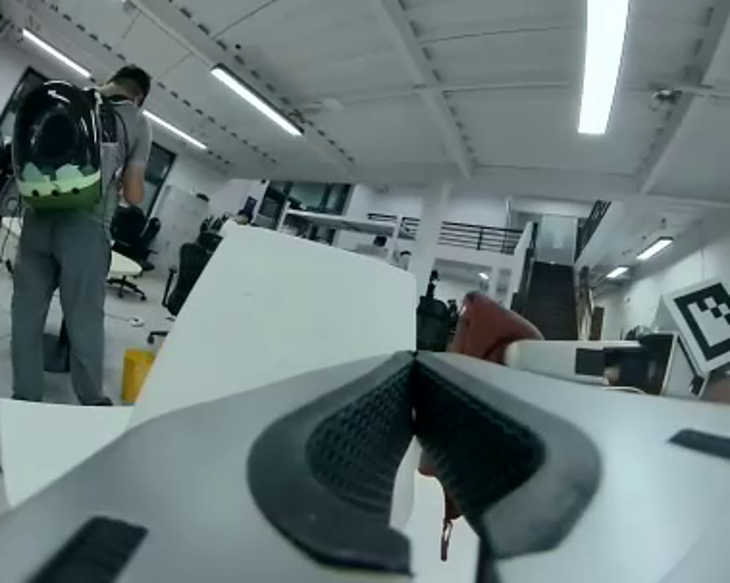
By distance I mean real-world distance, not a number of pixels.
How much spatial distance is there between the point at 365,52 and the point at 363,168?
224.5 centimetres

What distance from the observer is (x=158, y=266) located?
185.28 inches

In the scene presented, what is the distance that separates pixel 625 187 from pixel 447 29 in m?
2.504

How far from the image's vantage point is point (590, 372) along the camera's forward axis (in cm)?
17.6

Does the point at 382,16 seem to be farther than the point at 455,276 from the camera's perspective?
No

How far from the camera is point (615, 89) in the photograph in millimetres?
979

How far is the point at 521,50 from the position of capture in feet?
4.436

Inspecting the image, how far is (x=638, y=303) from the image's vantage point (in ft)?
12.852

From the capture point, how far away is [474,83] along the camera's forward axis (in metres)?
1.782

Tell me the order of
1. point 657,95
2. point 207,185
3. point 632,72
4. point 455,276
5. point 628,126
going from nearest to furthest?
point 657,95 → point 632,72 → point 628,126 → point 207,185 → point 455,276

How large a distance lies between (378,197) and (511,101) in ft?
10.502

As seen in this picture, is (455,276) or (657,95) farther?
(455,276)

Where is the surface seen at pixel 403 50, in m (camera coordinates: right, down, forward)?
(0.225, -1.647, 1.549)

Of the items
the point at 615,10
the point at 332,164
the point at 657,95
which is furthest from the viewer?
the point at 332,164

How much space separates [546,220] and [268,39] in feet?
18.131

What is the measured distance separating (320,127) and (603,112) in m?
3.271

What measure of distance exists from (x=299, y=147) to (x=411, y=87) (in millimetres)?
2588

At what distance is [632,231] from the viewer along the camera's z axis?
3152 millimetres

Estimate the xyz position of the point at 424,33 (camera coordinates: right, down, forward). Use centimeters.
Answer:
(37.9, -180.5, 150.1)

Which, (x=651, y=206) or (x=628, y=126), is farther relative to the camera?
(x=651, y=206)

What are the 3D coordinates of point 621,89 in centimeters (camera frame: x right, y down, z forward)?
(184.8, -136.3, 126.2)

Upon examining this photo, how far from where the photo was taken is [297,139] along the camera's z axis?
3.827 meters

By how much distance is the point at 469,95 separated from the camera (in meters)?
2.013
